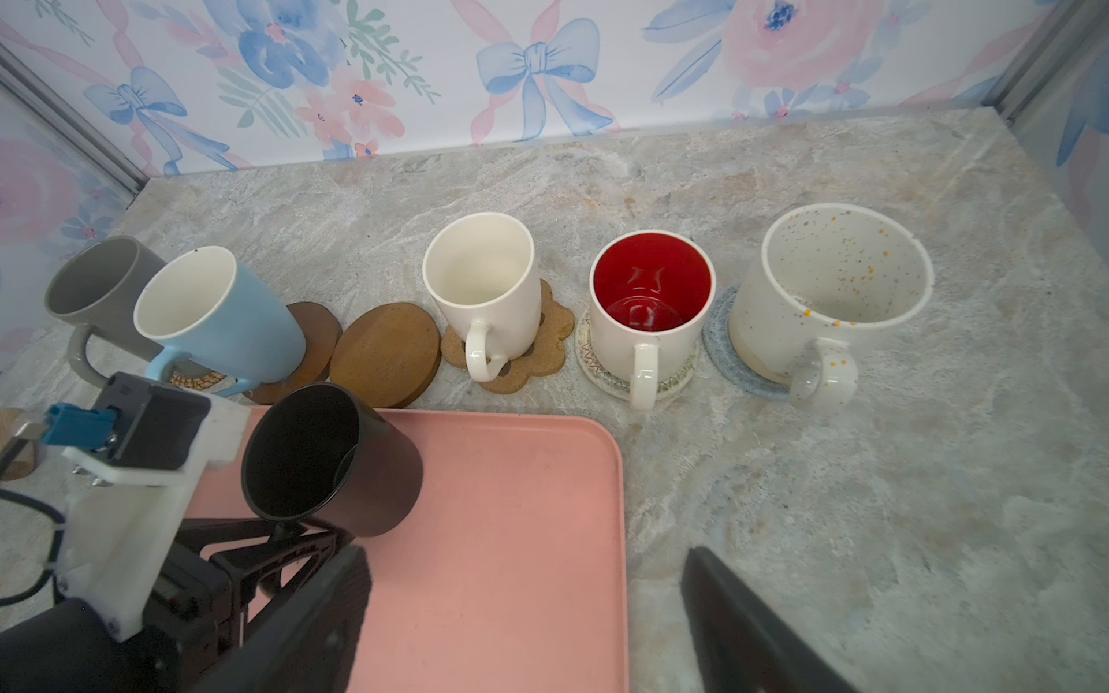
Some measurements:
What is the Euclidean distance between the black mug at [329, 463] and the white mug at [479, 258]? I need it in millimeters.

196

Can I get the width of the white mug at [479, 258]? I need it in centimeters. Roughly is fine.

7

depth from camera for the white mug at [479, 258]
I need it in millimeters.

319

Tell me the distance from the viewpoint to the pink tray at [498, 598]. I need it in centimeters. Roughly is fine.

27

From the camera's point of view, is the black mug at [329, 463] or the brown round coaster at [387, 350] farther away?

brown round coaster

